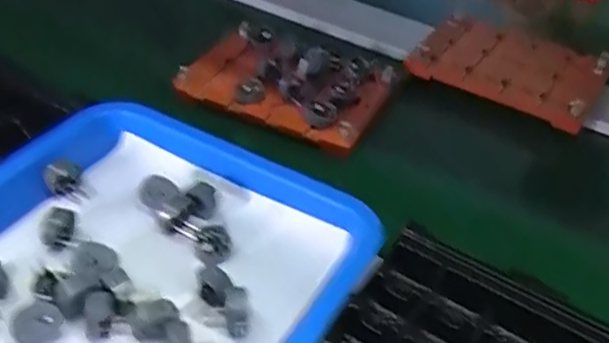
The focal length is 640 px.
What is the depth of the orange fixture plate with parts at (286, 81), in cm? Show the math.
Edge pixels: (180, 67), (361, 137)
Actual size ≈ 19.8 cm
Apparent size = √((361 - 180)² + (137 - 67)²) = 194 px
Distance from the camera = focal length × actual size / apparent size = 640 × 19.8 / 194 = 65.3 cm
